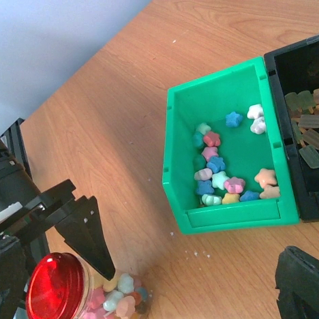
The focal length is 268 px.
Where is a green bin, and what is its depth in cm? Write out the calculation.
Pixel: (176, 130)
Opposite edges: (203, 76), (236, 229)
Size in the image = √((236 − 203)² + (229 − 76)²) = 157 px
Actual size ≈ 18.4 cm
Distance = focal length × actual size / size in the image = 268 × 18.4 / 157 = 31.4 cm
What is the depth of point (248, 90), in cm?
33.3
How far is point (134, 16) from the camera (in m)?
0.749
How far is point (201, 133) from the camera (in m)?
0.368
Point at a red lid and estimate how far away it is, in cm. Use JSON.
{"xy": [55, 289], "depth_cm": 22.5}
